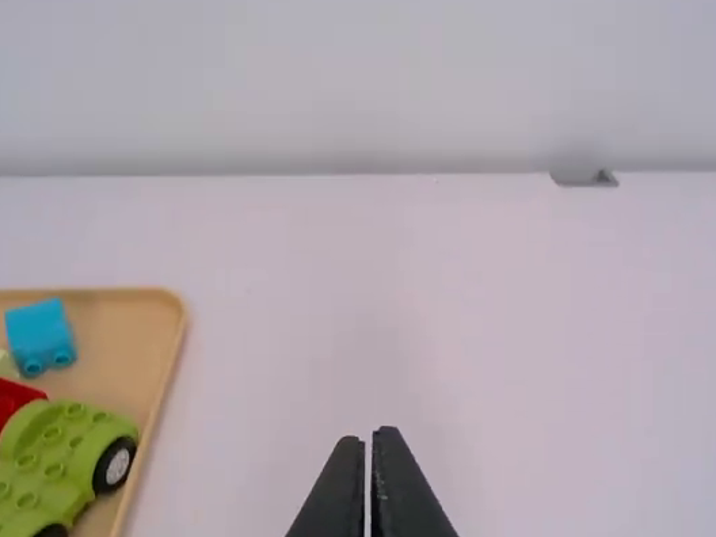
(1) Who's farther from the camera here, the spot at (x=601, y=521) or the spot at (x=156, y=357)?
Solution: the spot at (x=156, y=357)
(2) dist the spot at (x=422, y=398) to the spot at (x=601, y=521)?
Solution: 0.112 metres
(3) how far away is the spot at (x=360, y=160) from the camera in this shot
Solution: 0.570 metres
